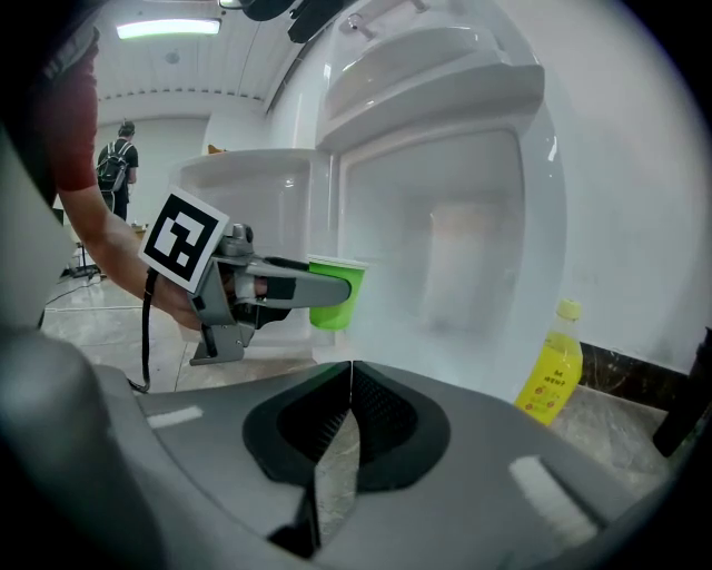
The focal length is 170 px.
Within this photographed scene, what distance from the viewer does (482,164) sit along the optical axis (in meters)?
0.158

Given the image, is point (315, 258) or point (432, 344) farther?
point (432, 344)

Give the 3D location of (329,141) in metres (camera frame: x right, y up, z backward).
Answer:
(-0.031, 0.198, -0.200)

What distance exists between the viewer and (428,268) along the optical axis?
12.00 inches

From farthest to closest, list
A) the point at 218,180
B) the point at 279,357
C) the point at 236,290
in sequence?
the point at 279,357
the point at 218,180
the point at 236,290

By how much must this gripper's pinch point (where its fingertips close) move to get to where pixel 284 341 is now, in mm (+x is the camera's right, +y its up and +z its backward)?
(-111, -54, -169)

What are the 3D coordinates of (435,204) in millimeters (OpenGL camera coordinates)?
(155, 141, -277)

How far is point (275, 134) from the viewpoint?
62.73 inches

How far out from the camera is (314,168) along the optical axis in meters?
0.226

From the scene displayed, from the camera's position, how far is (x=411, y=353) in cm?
25.8

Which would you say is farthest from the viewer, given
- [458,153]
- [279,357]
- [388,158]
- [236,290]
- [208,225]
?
[279,357]

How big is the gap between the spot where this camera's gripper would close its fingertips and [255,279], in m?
0.086

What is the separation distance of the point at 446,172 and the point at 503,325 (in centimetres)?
25.0

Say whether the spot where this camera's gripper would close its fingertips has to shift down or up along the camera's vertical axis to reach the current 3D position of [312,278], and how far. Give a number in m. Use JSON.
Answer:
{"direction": "up", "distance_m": 0.054}

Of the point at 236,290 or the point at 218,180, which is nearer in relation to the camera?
the point at 236,290

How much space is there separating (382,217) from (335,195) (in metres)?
0.096

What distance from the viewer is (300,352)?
0.335 m

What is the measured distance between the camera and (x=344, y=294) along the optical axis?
0.149m

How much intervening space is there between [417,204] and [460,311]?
21.5 cm

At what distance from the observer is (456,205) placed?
0.251 m

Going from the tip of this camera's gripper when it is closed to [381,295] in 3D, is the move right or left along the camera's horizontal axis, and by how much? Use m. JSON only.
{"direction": "right", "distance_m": 0.066}

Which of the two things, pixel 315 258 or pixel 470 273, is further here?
pixel 470 273

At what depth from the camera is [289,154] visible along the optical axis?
21.4 cm

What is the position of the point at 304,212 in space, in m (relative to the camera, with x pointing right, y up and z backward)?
(-0.074, 0.108, -0.250)

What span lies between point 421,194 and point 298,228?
0.772 ft

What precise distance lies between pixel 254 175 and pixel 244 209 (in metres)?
0.060

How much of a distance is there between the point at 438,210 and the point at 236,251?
0.314 meters
